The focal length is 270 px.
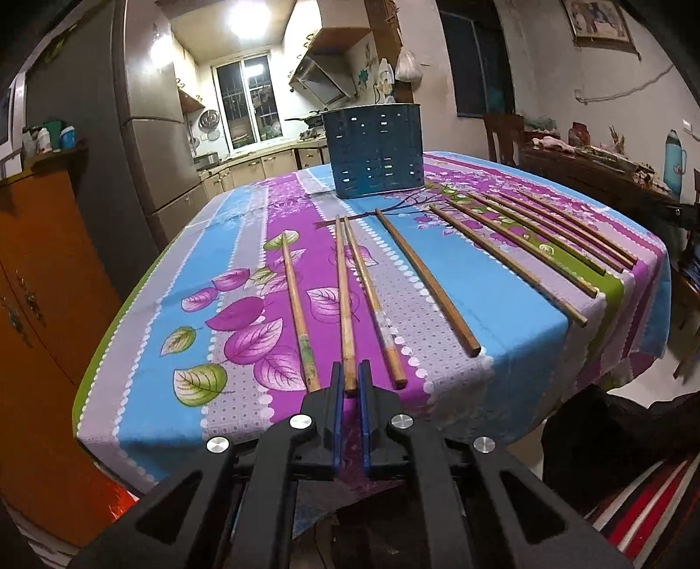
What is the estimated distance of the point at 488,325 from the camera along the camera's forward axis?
147 mm

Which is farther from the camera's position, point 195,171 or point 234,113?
point 234,113

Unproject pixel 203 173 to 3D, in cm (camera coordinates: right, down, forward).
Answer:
(-100.7, -85.7, 152.4)

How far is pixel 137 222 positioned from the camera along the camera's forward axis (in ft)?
2.230

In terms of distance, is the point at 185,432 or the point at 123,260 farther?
the point at 123,260

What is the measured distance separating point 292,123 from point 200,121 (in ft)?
4.050

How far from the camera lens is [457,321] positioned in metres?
0.150

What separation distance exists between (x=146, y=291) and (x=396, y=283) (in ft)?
0.945

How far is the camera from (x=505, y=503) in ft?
0.128

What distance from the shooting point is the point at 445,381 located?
126 millimetres

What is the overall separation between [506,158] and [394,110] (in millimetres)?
1966

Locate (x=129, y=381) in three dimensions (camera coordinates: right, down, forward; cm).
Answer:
(-16.8, 6.4, 14.7)

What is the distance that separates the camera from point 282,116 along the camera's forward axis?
115.22 inches

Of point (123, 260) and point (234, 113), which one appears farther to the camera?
point (234, 113)

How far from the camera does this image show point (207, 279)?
25.4 centimetres

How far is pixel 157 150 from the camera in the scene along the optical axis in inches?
27.06

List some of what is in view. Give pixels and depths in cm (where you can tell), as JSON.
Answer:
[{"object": "steel fridge", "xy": [162, 145], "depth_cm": 72.1}, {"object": "blue perforated metal holder", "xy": [376, 149], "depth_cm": 35.3}, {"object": "flowered tablecloth", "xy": [516, 280], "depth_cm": 17.7}, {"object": "orange cabinet", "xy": [40, 307]}]

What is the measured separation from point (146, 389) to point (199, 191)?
49.80 inches
